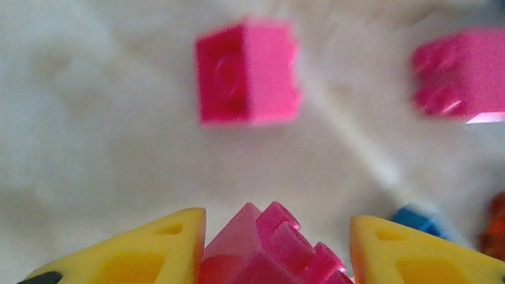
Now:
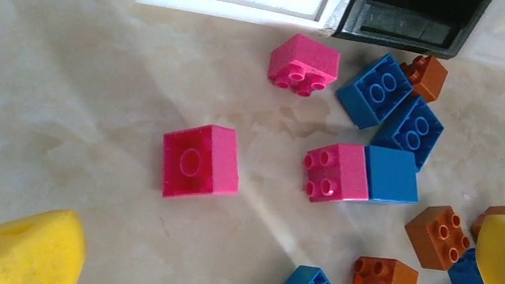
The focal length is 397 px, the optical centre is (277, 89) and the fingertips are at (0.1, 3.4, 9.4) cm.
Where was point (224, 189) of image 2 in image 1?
[275, 111]
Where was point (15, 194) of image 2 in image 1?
[26, 130]
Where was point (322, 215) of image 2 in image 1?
[443, 135]
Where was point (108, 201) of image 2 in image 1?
[138, 130]
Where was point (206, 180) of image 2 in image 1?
[244, 103]
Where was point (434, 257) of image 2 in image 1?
out of view
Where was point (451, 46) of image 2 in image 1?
out of view
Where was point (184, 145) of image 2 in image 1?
[218, 54]
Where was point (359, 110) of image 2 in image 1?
out of view
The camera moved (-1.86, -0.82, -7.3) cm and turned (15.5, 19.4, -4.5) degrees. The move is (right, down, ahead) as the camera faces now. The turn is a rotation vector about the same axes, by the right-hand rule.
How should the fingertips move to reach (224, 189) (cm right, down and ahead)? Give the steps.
In image 1: (275, 111)
Lens distortion: small
With the camera's turn undone = (275, 111) rotated by (-15.5, -19.4, 4.5) degrees = (123, 223)
Parallax in x = 123 - 224 = -101 px
Pixels from centre = 123 - 277 = -154 px
Depth = (focal length · move right - pixels from centre · move ahead) / parallax = (397 · (-1.86) - (-154) · (-7.3)) / (-101) = (-738.42 - 1124.2) / (-101) = -1862.62 / (-101) = 18.4 cm
Right of the camera = (x - centre x) · depth / focal length = (224 - 277) · 18.4 / 397 = -2.5 cm
Down from the camera = (y - centre y) · depth / focal length = (189 - 89) · 18.4 / 397 = 4.6 cm
From the fingertips = (right, down, depth) - fingertips = (-2.5, 4.6, 18.4) - (0.1, 3.4, 9.4) = (-2.6, 1.2, 9.0) cm
Is that point where the fingertips would close? no
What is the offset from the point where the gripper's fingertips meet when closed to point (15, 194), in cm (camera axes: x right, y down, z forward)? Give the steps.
In image 1: (26, 130)
Lens distortion: small
With the camera's turn undone = (26, 130) rotated by (-15.5, -19.4, 4.5) degrees = (-271, 248)
Parallax in x = -271 - 15 = -286 px
Pixels from centre = -271 - 277 = -548 px
Depth = (focal length · move right - pixels from centre · move ahead) / parallax = (397 · (-1.86) - (-548) · (-7.3)) / (-286) = (-738.42 - 4000.4) / (-286) = -4738.82 / (-286) = 16.6 cm
Right of the camera = (x - centre x) · depth / focal length = (15 - 277) · 16.6 / 397 = -11.0 cm
Down from the camera = (y - centre y) · depth / focal length = (194 - 89) · 16.6 / 397 = 4.4 cm
From the fingertips = (right, down, depth) - fingertips = (-11.0, 4.4, 16.6) - (0.1, 3.4, 9.4) = (-11.1, 1.0, 7.2) cm
Is that point where the fingertips would close? no
